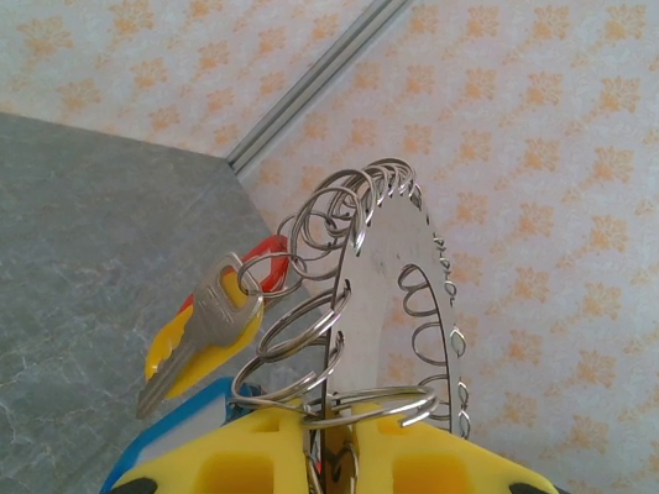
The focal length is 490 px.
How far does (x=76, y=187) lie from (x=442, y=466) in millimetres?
580

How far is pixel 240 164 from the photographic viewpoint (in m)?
0.915

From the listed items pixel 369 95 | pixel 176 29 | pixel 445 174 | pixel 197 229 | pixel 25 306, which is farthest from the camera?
pixel 369 95

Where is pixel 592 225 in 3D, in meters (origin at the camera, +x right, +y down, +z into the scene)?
(0.364, -0.030, 0.671)

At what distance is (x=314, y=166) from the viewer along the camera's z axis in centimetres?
86.8

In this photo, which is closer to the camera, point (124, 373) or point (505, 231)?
point (124, 373)

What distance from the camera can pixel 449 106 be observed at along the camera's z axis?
2.481ft

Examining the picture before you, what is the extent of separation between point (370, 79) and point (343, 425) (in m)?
0.799

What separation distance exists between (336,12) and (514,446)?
71.5 centimetres

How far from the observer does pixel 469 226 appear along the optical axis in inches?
29.40

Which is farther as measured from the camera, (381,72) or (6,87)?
(381,72)

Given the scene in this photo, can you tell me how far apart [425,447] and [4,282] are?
0.454 metres

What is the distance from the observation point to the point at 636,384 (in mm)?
653

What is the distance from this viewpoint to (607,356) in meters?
0.667

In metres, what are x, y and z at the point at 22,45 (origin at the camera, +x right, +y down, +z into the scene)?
(-0.326, -0.215, 0.509)

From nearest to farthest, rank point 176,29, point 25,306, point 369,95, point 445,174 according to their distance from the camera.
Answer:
point 25,306, point 176,29, point 445,174, point 369,95

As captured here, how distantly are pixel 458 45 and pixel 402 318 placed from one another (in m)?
0.436

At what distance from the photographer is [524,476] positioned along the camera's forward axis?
0.065 m

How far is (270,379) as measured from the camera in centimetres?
59.0

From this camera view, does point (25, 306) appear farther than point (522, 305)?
No

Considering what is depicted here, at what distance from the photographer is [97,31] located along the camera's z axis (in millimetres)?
546

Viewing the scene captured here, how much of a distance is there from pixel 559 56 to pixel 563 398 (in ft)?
1.594

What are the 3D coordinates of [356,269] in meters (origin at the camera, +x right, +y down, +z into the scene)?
(0.006, 0.005, 0.102)
